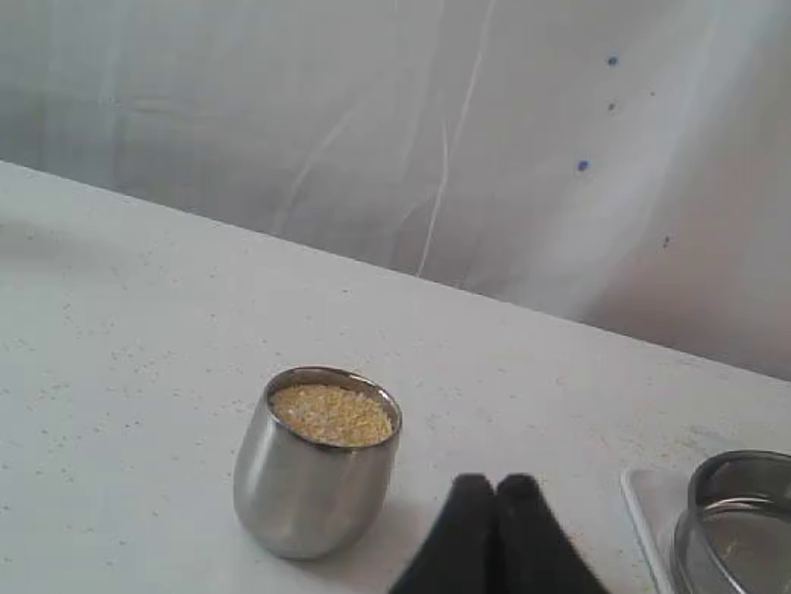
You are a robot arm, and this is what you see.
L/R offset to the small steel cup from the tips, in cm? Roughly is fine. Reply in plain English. It comes to 8 centimeters to the left.
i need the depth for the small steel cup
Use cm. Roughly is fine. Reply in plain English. The depth is 33 centimeters.
